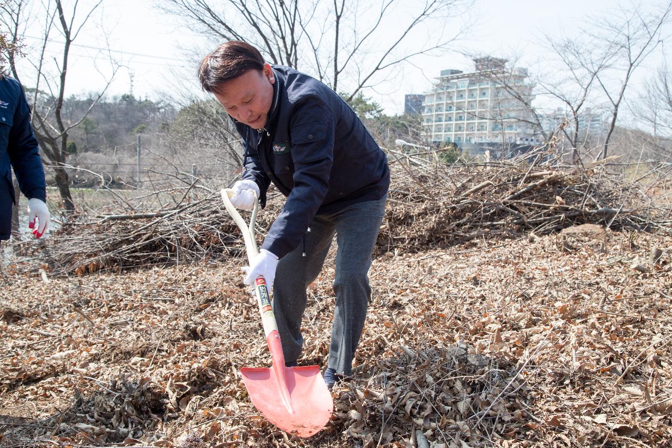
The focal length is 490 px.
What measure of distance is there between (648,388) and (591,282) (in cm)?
172

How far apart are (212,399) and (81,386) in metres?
0.80

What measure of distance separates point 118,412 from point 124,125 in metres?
24.6

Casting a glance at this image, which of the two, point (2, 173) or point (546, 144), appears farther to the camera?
point (546, 144)

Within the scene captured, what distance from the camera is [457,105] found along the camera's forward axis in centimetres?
1256

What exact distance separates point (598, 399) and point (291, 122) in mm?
1954

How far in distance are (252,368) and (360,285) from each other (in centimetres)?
63

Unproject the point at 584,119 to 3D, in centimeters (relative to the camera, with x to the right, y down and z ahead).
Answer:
(679, -285, 1327)

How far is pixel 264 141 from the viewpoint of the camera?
2311mm

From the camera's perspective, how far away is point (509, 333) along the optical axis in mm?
3107

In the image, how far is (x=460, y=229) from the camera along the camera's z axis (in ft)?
19.6

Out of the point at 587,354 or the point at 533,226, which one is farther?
the point at 533,226

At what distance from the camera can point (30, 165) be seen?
2.71 meters

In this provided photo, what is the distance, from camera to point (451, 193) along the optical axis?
617cm

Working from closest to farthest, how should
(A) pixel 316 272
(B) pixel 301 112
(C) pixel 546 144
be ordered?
(B) pixel 301 112, (A) pixel 316 272, (C) pixel 546 144

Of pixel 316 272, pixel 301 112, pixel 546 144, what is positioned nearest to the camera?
pixel 301 112

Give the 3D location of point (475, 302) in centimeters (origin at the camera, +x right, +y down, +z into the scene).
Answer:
(109, 61, 380)

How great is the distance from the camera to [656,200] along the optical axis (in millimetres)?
6422

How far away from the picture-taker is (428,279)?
4.56m

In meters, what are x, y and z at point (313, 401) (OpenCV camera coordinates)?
(-0.10, 0.76, 2.08)

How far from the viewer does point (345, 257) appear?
7.69 ft

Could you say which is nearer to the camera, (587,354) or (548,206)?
(587,354)

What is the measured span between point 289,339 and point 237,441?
545 millimetres
